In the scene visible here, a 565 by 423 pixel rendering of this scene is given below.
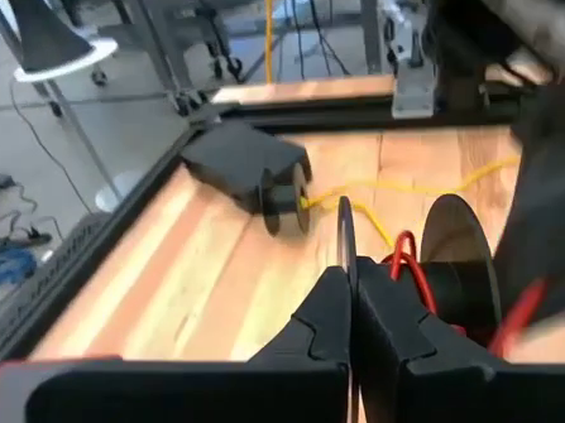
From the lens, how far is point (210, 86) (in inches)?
109.66

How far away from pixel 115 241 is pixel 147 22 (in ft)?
7.017

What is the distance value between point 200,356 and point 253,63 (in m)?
2.928

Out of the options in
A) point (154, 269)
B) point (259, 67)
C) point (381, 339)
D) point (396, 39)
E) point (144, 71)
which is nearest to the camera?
point (381, 339)

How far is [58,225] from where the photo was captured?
6.243 feet

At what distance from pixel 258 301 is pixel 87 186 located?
2.033 metres

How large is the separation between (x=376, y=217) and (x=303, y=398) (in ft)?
1.244

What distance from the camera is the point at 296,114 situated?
58.2cm

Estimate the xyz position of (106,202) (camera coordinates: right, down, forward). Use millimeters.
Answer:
(-807, -40, 1938)

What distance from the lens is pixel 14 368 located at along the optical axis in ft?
0.931

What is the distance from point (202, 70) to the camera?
9.796ft

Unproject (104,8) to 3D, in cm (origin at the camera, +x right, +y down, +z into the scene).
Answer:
(-139.8, -160.3, 330.2)

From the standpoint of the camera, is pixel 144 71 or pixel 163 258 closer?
pixel 163 258

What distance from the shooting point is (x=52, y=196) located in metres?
2.136

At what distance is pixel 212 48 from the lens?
9.423 ft

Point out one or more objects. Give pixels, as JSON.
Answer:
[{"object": "spool", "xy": [455, 268]}]

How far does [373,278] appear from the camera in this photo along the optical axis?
0.304ft

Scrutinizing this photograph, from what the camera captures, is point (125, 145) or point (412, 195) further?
point (125, 145)
